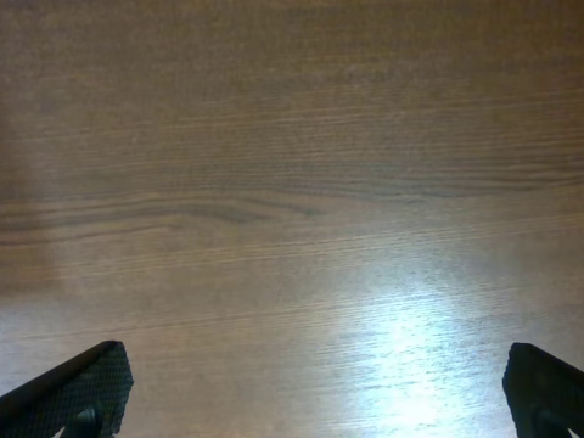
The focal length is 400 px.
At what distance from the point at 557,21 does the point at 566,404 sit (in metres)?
0.284

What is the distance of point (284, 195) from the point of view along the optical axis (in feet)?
0.911

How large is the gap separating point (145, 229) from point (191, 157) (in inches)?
2.38

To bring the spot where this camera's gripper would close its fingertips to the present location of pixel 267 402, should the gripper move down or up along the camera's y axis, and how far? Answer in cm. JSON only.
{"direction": "down", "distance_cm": 11.4}

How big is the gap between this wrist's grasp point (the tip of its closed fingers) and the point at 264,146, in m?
0.194

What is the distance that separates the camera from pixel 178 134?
26.3 cm

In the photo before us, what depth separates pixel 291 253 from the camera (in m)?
0.289

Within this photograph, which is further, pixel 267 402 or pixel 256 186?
pixel 267 402

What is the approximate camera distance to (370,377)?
0.322 m

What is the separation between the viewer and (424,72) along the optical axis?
0.855ft

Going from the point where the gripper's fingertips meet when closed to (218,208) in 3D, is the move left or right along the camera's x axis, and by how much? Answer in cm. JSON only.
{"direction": "left", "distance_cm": 5.6}

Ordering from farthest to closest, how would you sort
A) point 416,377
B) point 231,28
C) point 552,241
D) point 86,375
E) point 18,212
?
1. point 416,377
2. point 552,241
3. point 18,212
4. point 231,28
5. point 86,375

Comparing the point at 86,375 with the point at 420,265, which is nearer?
the point at 86,375

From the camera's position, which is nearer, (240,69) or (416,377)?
(240,69)

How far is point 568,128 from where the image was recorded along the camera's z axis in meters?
0.276

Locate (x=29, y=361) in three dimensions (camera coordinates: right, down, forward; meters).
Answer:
(-0.194, 0.106, 0.300)

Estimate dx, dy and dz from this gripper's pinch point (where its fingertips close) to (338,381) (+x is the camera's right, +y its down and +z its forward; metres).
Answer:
(0.034, 0.098, 0.226)

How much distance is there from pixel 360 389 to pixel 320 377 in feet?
0.120

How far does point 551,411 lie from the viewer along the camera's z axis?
0.245 feet

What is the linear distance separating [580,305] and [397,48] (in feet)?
0.856

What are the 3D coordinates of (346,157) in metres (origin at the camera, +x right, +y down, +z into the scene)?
(0.038, -0.043, 0.273)

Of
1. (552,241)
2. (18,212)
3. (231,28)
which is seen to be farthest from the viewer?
(552,241)

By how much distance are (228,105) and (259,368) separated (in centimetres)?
20.0

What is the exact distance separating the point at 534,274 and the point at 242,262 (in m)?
0.232

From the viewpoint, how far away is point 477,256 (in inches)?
11.76

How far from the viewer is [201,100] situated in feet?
0.847

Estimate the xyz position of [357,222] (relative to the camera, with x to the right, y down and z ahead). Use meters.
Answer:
(0.048, 0.002, 0.286)
